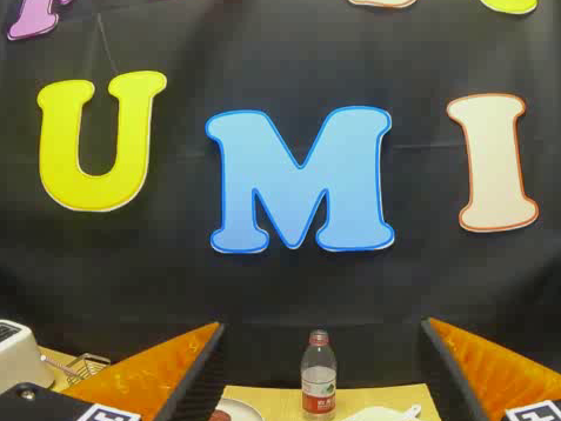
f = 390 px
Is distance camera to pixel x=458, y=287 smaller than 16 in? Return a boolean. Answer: false
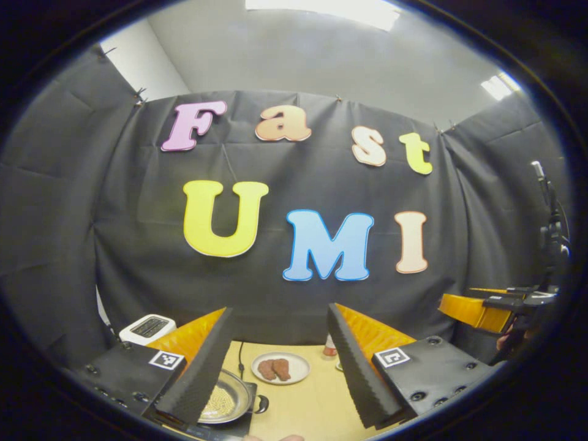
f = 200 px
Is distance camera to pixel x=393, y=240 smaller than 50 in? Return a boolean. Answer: true
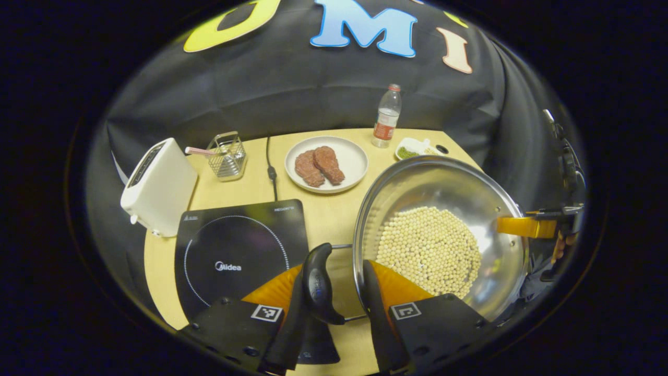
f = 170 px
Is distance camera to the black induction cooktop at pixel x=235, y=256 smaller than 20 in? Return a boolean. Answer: true
